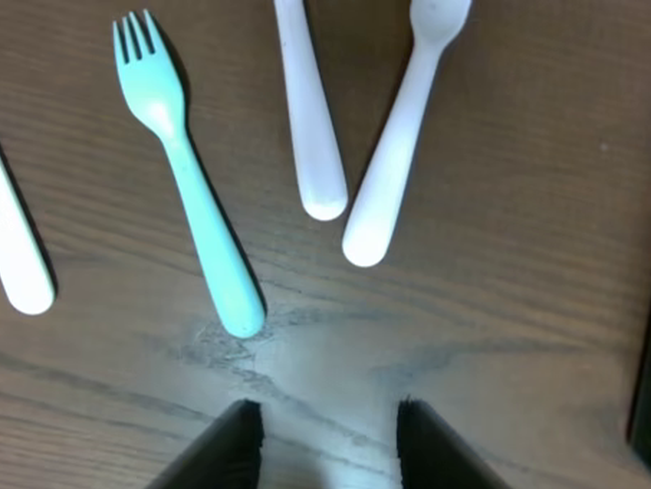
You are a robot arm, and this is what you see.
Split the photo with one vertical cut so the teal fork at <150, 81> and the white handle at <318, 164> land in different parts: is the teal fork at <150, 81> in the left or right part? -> left
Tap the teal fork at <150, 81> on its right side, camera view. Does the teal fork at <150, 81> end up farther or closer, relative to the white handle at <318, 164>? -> farther
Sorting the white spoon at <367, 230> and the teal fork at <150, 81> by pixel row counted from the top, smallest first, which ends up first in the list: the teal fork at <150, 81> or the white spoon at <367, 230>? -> the teal fork
